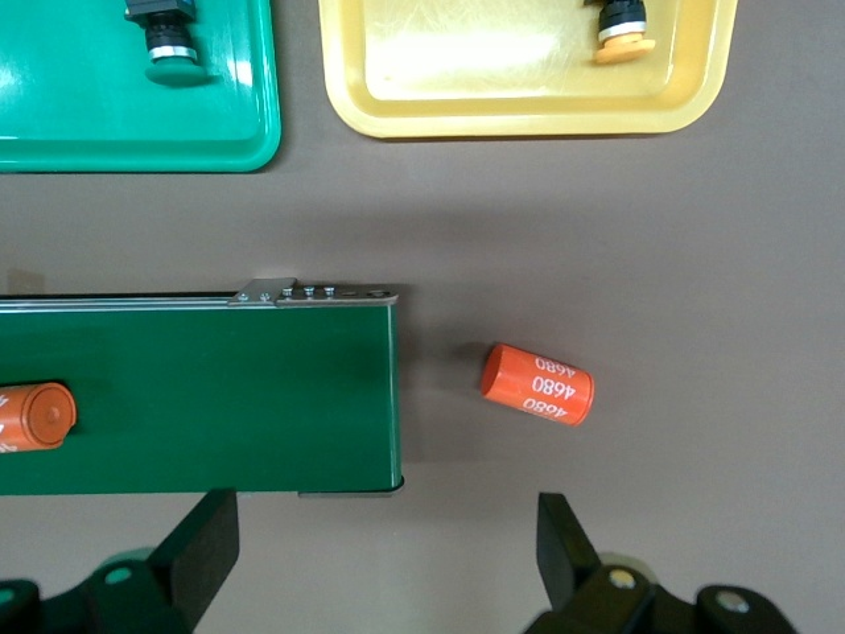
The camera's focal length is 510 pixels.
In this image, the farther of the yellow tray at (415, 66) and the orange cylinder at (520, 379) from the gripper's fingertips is the yellow tray.
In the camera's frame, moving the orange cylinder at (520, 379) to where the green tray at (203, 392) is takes 23.3 cm left, 0.6 cm down and 3.0 cm back.
